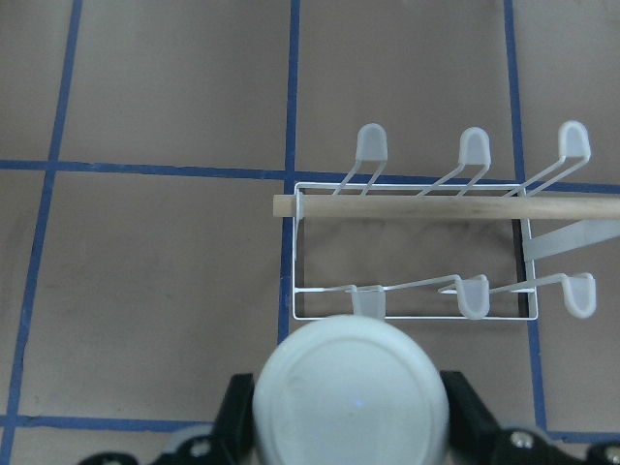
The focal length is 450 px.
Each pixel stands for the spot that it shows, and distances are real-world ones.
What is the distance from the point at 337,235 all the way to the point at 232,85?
0.189 meters

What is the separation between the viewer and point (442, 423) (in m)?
0.134

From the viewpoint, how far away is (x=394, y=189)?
43.8cm

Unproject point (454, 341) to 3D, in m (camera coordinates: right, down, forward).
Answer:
(0.126, 0.102, 0.407)

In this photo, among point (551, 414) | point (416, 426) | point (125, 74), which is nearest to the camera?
point (416, 426)

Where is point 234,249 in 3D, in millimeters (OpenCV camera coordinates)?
(-76, 19, 420)

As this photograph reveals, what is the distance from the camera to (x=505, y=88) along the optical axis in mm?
467

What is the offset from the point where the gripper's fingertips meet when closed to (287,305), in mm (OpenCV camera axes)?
(-37, 9, 250)

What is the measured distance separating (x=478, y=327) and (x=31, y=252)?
1.370ft

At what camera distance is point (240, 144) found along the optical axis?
1.456 feet

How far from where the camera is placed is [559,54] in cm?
47.8

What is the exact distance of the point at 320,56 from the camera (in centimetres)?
46.9

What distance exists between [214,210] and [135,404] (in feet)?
0.604

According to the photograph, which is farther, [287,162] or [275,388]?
[287,162]

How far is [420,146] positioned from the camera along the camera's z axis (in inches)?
17.70

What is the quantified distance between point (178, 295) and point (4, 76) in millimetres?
294

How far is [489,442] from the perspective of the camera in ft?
0.370

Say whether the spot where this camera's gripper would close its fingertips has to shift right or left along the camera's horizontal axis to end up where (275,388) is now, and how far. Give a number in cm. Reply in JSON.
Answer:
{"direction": "left", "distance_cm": 2.3}

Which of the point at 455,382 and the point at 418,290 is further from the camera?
the point at 418,290

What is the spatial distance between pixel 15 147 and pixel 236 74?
0.229 meters

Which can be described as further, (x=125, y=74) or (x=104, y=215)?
(x=125, y=74)

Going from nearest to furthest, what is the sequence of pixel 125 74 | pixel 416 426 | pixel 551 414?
1. pixel 416 426
2. pixel 551 414
3. pixel 125 74

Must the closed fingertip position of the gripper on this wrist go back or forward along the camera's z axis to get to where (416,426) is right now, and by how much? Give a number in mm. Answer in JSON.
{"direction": "back", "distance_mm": 27}

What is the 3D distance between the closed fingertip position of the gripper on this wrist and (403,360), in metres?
0.033

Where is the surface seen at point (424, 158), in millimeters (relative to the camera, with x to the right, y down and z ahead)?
(109, -71, 447)

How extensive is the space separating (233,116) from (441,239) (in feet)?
0.781

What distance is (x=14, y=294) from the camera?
1.325 ft
